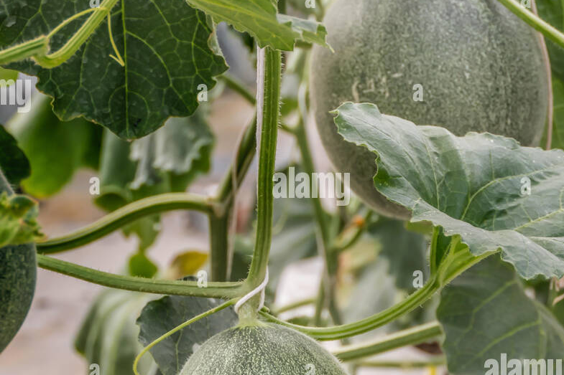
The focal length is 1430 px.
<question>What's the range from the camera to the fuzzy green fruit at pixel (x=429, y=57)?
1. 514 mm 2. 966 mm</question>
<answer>2</answer>
